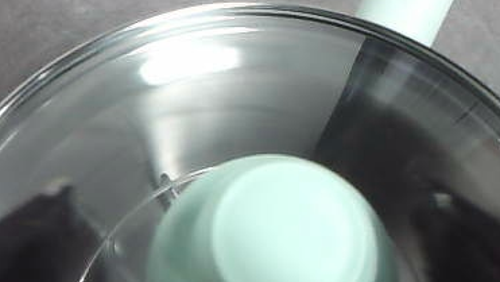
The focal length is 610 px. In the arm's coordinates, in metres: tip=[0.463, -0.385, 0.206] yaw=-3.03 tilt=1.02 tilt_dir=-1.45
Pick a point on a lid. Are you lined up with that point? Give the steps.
Lid: at (209, 120)
Spot straight below the gripper: (249, 200)
Gap right in the picture ≈ -0.012 m
Gap up in the picture ≈ 0.040 m
Picture right, in the arm's axes = (cos(yaw), sin(yaw)) = (cos(-3.03), sin(-3.03)) = (-0.994, -0.111)
Picture up, in the arm's axes = (-sin(yaw), cos(yaw)) = (0.111, -0.994)
Move = gap right × picture right + gap up × picture up = -0.012 × (-0.994, -0.111) + 0.040 × (0.111, -0.994) = (0.016, -0.038) m
Goal = tip + move = (0.463, -0.385) + (0.016, -0.038) = (0.479, -0.423) m
Length of the move = √(0.016² + (-0.038)²) = 0.041 m
Lined up (within 0.02 m)? 0.041 ≥ 0.02, so no
